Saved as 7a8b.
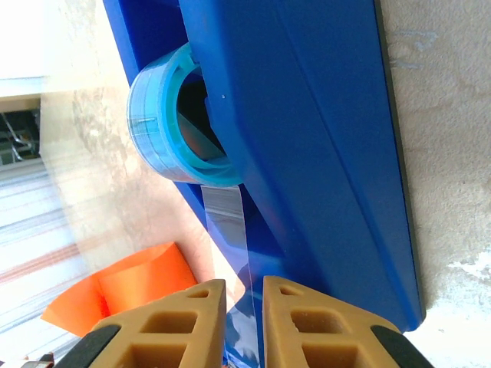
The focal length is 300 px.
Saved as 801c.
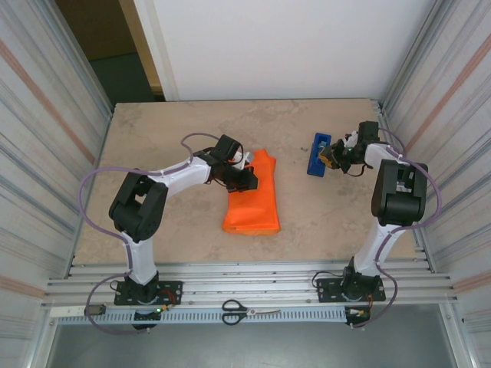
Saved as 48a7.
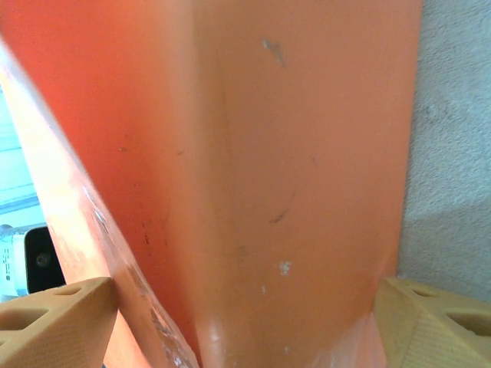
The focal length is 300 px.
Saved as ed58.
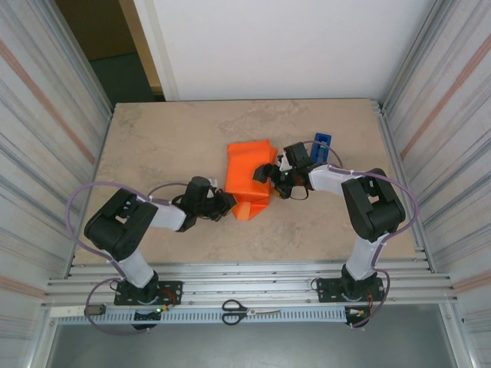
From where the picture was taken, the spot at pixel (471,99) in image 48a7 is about 0.073 metres away.
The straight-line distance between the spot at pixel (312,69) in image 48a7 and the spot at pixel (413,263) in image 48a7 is 0.069 metres.
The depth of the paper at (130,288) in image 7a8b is 0.233 metres.
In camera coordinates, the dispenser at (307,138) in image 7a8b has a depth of 0.077 metres.
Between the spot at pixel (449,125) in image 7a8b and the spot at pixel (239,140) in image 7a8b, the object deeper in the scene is the spot at pixel (449,125) in image 7a8b.
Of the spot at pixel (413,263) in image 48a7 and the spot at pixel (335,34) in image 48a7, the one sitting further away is the spot at pixel (413,263) in image 48a7.
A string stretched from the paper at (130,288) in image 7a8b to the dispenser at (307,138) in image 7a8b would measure 0.210 metres.
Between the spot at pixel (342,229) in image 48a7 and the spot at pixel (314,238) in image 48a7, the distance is 0.009 metres.
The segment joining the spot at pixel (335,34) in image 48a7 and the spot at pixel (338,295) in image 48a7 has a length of 0.069 metres.
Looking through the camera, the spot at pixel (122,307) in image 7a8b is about 0.239 metres away.
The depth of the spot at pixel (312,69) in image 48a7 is 0.069 metres.
